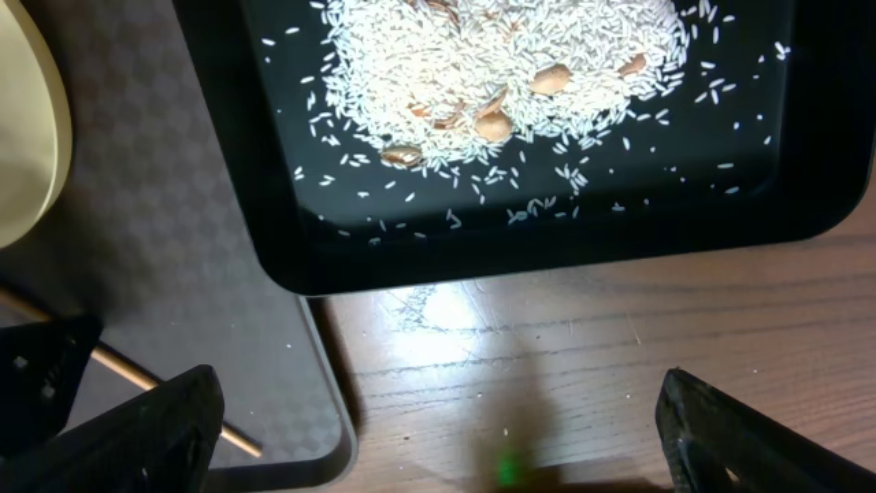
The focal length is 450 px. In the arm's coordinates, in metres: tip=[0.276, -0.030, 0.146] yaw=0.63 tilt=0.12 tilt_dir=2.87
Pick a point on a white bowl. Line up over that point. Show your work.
White bowl: at (34, 110)
Where the gripper would land: (456, 214)
Offset right in the image: about -0.226 m
Offset up in the image: about 0.053 m
Image right, in the arm's axes = (cos(yaw), sin(yaw)) = (cos(0.63), sin(0.63)) = (0.808, 0.589)
Image up, in the arm's axes = (-sin(yaw), cos(yaw)) = (-0.589, 0.808)
Move = offset right * image right + offset up * image up = -0.226 * (0.808, 0.589) + 0.053 * (-0.589, 0.808) = (-0.214, -0.090) m
Target = tip + move = (0.276, -0.030) + (-0.214, -0.090) = (0.062, -0.120) m
Length of the move = sqrt((-0.214)^2 + (-0.090)^2) = 0.232 m
Already lined up (within 0.02 m)? 0.232 >= 0.02, so no
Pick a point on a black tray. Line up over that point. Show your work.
Black tray: at (798, 177)
Where the gripper would land: (456, 214)
Offset right in the image: about 0.163 m
Offset up in the image: about 0.026 m
Image right, in the arm's axes = (cos(yaw), sin(yaw)) = (cos(0.63), sin(0.63)) = (0.808, 0.589)
Image up, in the arm's axes = (-sin(yaw), cos(yaw)) = (-0.589, 0.808)
Move = offset right * image right + offset up * image up = 0.163 * (0.808, 0.589) + 0.026 * (-0.589, 0.808) = (0.116, 0.117) m
Target = tip + move = (0.276, -0.030) + (0.116, 0.117) = (0.392, 0.087) m
Length of the move = sqrt(0.116^2 + 0.117^2) = 0.165 m
Already lined up (within 0.02 m)? 0.165 >= 0.02, so no
